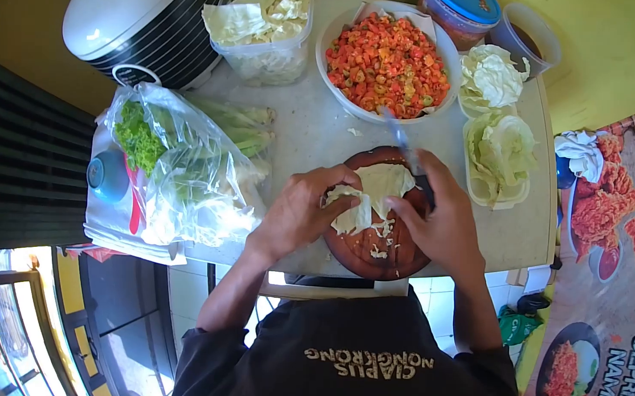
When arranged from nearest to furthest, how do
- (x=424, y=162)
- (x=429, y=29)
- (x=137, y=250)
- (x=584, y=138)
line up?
(x=424, y=162), (x=429, y=29), (x=137, y=250), (x=584, y=138)

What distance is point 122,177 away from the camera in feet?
1.270

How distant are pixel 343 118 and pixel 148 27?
0.306 m

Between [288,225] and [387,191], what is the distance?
0.144m

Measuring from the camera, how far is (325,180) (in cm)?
28.4

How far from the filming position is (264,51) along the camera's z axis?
0.943 feet

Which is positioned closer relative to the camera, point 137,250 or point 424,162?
point 424,162

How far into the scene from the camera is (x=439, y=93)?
0.344 m

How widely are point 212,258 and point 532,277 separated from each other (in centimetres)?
152.0

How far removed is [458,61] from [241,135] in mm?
342

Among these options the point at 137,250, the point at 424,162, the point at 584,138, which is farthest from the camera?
the point at 584,138

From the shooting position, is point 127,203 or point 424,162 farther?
point 127,203

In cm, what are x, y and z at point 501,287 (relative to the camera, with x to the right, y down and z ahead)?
(108.3, 57.4, 123.2)

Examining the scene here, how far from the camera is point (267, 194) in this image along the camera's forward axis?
0.359 meters

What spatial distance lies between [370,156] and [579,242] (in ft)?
4.962

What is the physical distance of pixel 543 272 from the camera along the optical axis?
1.032 meters

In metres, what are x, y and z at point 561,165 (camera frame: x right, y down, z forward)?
(1.265, -0.135, 0.924)

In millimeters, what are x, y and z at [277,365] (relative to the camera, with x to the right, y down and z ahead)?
(-43, 167, 221)

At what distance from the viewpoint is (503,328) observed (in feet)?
3.601

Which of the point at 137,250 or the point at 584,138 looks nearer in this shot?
the point at 137,250

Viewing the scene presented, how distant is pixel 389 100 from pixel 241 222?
26.1 cm

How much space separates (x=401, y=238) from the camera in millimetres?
345

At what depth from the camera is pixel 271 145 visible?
1.206 feet
